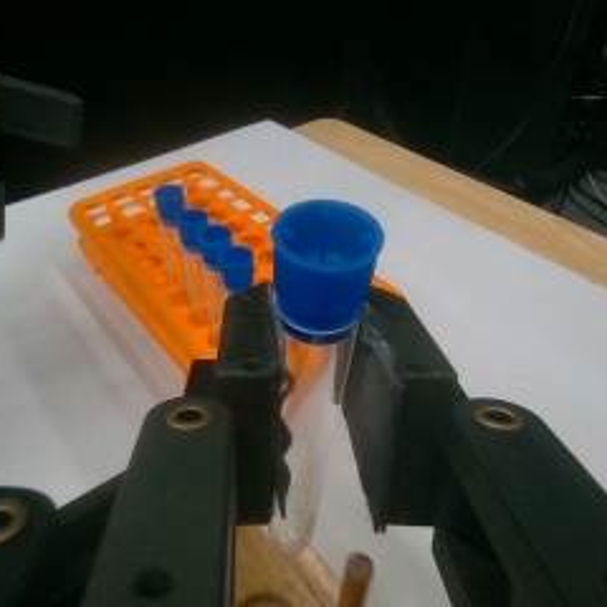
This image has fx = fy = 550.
A gripper closing on the blue cap needs an opening of about 1.3 centimeters.
The physical length of the blue cap comes to roughly 2.1 centimeters.
The distance from the camera to the blue cap is 7.0 centimeters.
